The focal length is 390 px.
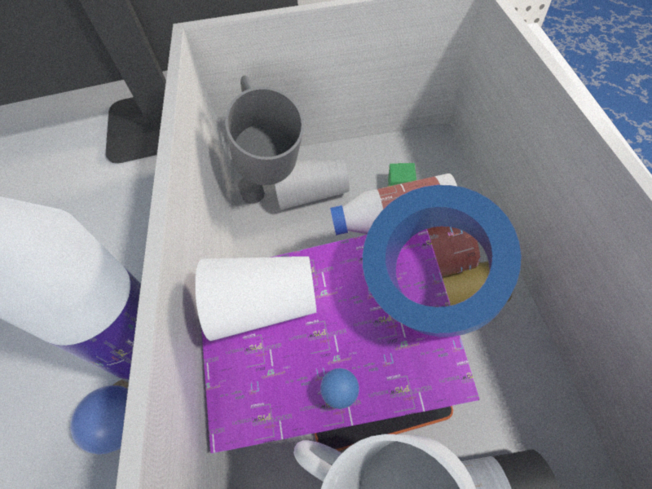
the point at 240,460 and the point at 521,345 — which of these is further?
the point at 521,345

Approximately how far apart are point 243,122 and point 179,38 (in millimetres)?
118

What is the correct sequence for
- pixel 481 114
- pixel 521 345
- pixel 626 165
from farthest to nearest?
1. pixel 481 114
2. pixel 521 345
3. pixel 626 165

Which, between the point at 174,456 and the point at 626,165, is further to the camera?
the point at 626,165

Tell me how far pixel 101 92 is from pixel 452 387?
0.842 metres

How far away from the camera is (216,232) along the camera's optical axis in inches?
18.96

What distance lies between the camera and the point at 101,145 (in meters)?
0.705

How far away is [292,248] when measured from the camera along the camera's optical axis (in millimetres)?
555

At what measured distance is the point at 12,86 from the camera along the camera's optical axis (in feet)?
1.992

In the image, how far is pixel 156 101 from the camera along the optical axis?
2.157ft

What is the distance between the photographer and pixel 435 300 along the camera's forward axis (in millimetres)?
336

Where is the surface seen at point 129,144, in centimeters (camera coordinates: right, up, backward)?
(-34.3, 17.4, -68.6)

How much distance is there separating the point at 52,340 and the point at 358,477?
268 millimetres

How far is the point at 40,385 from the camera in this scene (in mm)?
477

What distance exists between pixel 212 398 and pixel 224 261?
4.75 inches

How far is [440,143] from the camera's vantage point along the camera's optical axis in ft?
2.124

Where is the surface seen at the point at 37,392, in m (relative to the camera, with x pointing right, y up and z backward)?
(-0.345, -0.177, -0.472)

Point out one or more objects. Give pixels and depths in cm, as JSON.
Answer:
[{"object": "cup", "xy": [252, 292], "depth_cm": 30.1}, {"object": "mug", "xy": [263, 133], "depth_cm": 54.3}]
